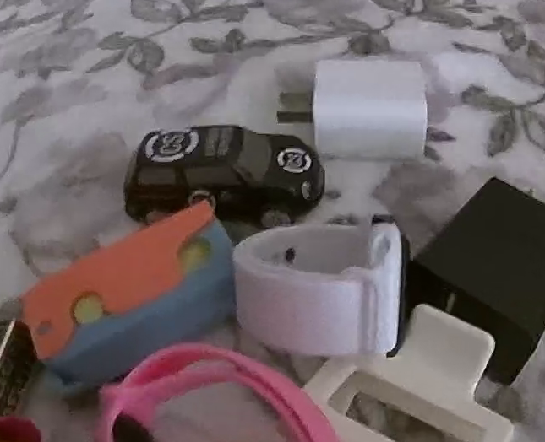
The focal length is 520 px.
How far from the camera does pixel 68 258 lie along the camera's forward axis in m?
0.19

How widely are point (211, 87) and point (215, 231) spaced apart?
0.09 metres

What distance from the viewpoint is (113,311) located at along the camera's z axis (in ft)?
0.49

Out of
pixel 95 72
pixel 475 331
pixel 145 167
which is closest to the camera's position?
pixel 475 331

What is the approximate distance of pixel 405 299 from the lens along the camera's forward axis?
0.14m

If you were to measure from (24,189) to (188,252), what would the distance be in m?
0.11

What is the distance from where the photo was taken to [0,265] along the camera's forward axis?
19.1cm

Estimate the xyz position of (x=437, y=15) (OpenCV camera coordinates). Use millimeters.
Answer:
(92, -124, 276)

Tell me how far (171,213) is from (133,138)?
58 mm

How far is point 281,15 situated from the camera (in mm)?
288

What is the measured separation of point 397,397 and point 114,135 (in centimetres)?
17.1

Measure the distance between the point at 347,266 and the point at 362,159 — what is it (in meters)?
0.08

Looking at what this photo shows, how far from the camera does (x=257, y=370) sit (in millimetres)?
105

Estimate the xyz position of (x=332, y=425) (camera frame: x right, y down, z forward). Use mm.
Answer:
(14, 46, 110)

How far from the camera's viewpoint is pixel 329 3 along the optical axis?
0.29m

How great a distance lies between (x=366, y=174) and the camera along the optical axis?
0.20m

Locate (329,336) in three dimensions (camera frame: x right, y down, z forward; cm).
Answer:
(1.4, 2.7, 12.0)

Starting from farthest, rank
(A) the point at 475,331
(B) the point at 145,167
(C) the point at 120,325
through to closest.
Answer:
(B) the point at 145,167, (C) the point at 120,325, (A) the point at 475,331

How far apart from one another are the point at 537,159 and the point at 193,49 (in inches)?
7.15

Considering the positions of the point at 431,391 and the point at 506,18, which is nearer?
the point at 431,391

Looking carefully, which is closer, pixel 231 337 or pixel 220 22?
pixel 231 337

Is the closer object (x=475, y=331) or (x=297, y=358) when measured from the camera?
(x=475, y=331)

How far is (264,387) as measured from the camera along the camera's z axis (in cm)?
10.3
